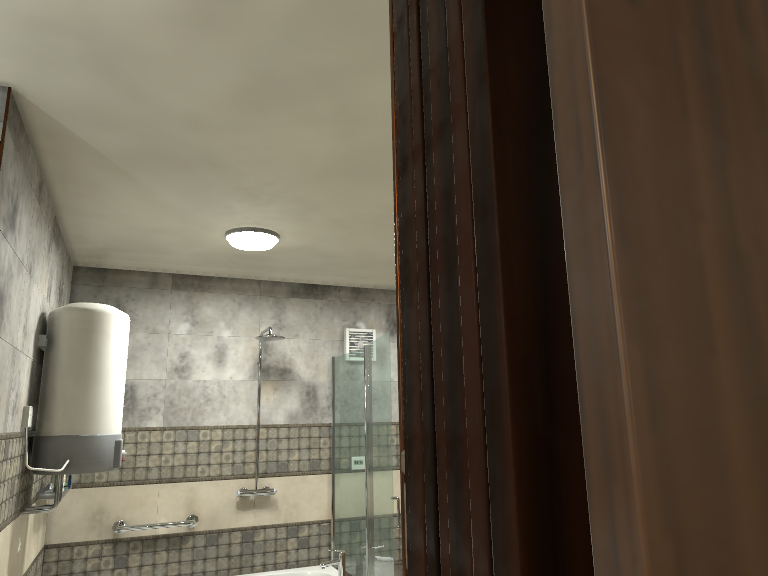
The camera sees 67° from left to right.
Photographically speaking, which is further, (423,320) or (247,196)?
(247,196)

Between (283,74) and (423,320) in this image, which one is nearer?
(423,320)

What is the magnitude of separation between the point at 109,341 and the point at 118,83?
1.340m

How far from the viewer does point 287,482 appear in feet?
12.926

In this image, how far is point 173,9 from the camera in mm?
1424

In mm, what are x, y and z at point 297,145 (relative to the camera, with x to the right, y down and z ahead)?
(-320, -528, 2140)

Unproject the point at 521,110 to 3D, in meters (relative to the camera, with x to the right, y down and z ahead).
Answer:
(0.089, -0.115, 0.373)

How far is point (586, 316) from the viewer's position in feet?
0.871

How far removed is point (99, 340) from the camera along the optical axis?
8.575 ft

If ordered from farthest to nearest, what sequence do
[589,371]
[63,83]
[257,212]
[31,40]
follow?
1. [257,212]
2. [63,83]
3. [31,40]
4. [589,371]

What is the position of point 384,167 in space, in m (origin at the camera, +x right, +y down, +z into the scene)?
(0.002, -0.488, 2.341)

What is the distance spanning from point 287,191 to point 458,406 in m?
2.303

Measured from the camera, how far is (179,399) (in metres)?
3.779

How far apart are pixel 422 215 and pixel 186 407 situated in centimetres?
369.5

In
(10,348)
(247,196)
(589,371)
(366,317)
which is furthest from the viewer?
(366,317)

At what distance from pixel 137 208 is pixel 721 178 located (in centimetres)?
281.9

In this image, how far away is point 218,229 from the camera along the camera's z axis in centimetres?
305.6

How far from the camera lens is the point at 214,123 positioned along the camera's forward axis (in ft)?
6.465

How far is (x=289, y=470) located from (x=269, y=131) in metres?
2.650

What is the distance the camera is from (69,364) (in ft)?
8.353

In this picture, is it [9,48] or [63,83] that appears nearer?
[9,48]

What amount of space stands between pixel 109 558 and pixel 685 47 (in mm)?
4016

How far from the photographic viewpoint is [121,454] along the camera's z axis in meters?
2.622
